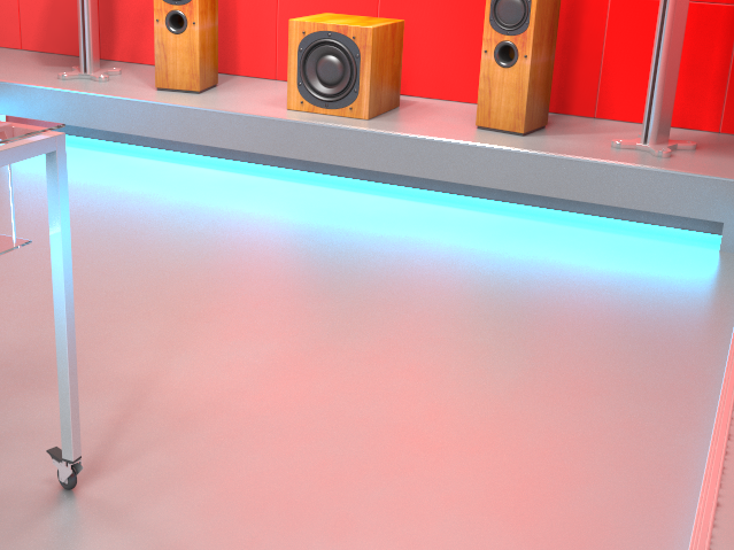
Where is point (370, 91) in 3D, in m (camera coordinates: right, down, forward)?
(0.01, -0.72, 3.97)

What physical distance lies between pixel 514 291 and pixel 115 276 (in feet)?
3.82

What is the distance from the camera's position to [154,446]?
2055 millimetres

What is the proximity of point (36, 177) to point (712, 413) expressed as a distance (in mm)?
2695

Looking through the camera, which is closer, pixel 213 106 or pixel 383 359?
pixel 383 359

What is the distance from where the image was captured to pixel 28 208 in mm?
3530

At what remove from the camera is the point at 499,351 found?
2.58 meters

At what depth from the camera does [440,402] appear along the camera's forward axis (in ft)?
7.55

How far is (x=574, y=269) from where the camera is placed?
10.5ft

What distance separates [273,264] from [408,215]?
738mm

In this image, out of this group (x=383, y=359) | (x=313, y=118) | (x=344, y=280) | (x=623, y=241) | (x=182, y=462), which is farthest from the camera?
(x=313, y=118)

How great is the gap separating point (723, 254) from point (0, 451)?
2421 millimetres

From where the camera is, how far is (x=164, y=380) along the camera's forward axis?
233 centimetres

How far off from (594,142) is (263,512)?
94.4 inches

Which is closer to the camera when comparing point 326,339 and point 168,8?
point 326,339

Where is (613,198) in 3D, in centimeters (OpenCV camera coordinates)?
(86, -27, 354)

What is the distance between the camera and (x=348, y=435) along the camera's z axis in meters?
2.14

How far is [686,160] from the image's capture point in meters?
3.61

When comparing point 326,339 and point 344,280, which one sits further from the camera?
point 344,280

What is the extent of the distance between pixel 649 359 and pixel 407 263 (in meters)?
0.88

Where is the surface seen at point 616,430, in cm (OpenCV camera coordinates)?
(54, 34, 222)

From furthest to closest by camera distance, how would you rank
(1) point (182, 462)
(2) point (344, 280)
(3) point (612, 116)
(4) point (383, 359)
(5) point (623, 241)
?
(3) point (612, 116)
(5) point (623, 241)
(2) point (344, 280)
(4) point (383, 359)
(1) point (182, 462)

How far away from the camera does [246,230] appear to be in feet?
11.2
